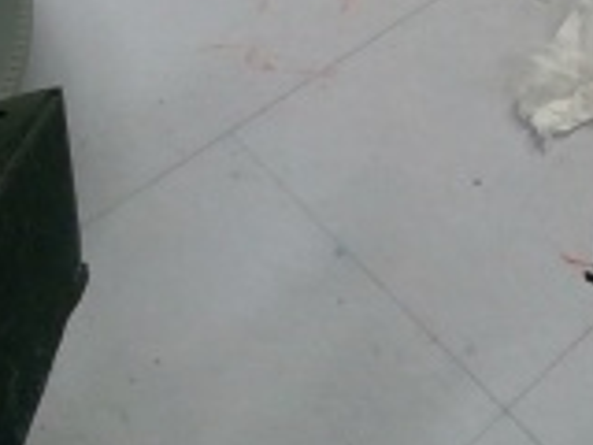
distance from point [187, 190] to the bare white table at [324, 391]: 2 inches
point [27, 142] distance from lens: 4 inches
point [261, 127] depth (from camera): 8 inches
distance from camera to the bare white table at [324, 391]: 7 inches
